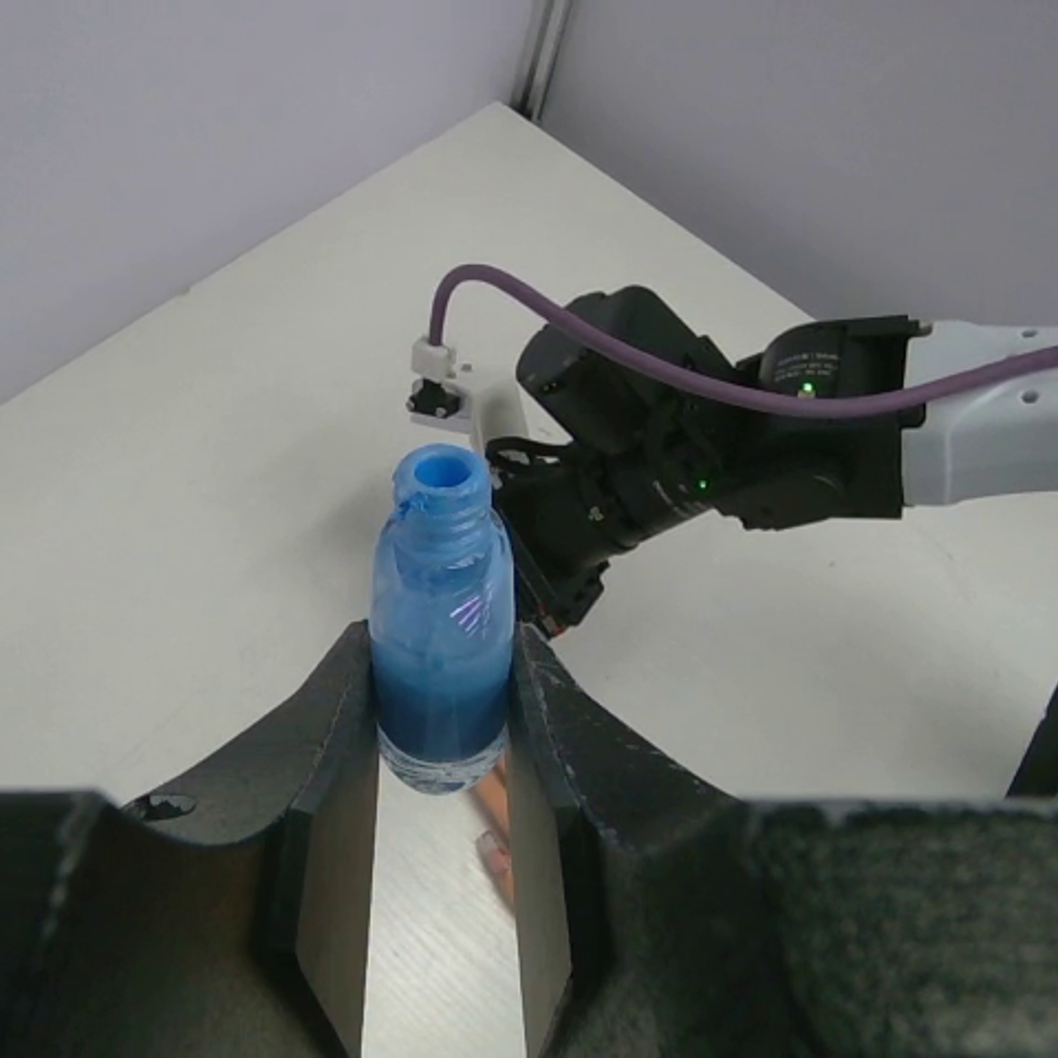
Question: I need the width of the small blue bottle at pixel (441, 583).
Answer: Something like 1.9 centimetres.

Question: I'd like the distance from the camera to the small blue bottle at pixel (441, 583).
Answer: Depth: 10.6 centimetres.

